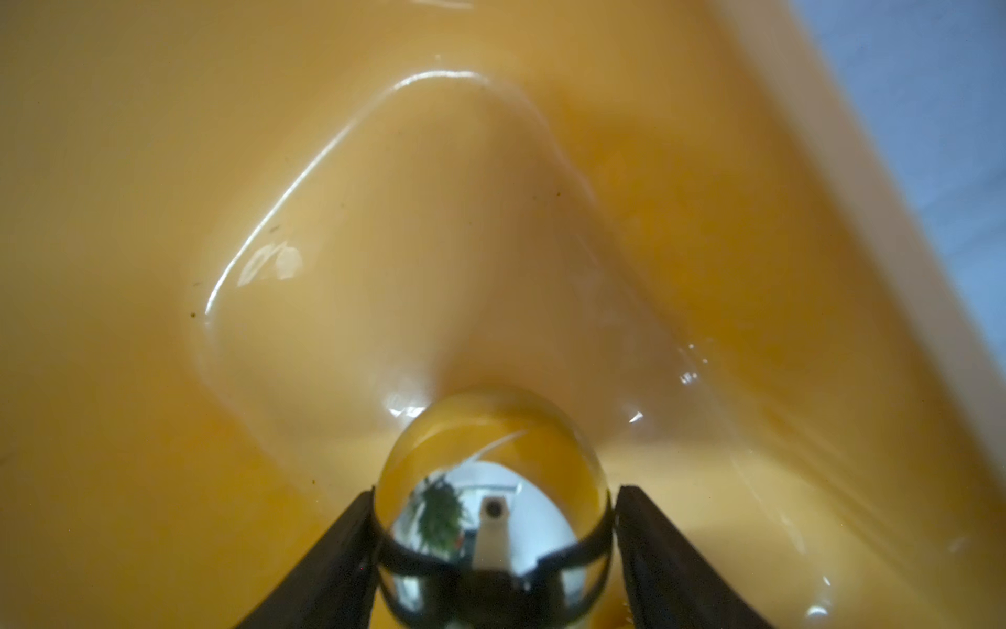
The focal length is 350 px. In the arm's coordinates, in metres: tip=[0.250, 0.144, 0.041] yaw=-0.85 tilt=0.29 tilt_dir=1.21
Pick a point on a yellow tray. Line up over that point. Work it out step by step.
Yellow tray: at (381, 217)
Spot straight below the gripper: (499, 510)
Gap right in the picture ~ -0.039 m
Gap up in the picture ~ 0.072 m
Picture right, in the arm's axes = (cos(yaw), sin(yaw)) = (cos(-0.85), sin(-0.85)) = (0.660, -0.751)
Picture up, in the arm's axes = (-sin(yaw), cos(yaw)) = (0.751, 0.660)
Move = gap right * picture right + gap up * picture up = -0.039 * (0.660, -0.751) + 0.072 * (0.751, 0.660) = (0.028, 0.077) m
New position = tip + move = (0.250, 0.144) + (0.028, 0.077) = (0.278, 0.221) m
Length of the move = sqrt(0.028**2 + 0.077**2) = 0.082 m
Lined up before moving (within 0.02 m)? 0.082 >= 0.02, so no
